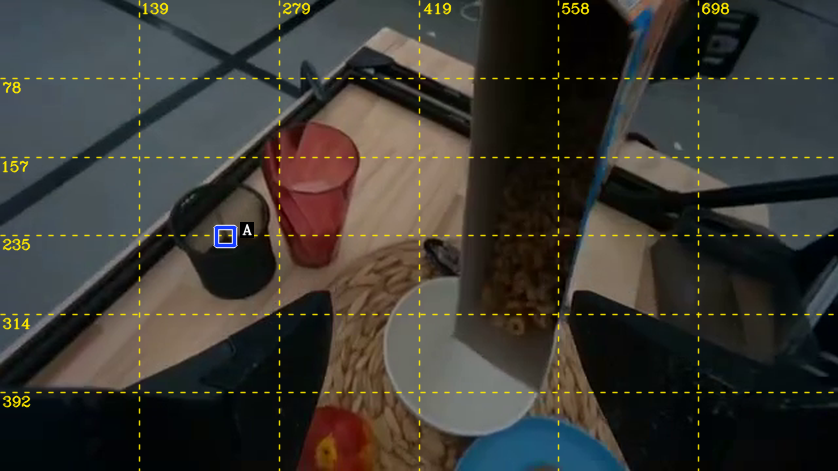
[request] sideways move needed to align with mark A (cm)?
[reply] 23.6cm to the left
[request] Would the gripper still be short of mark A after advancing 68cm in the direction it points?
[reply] nope
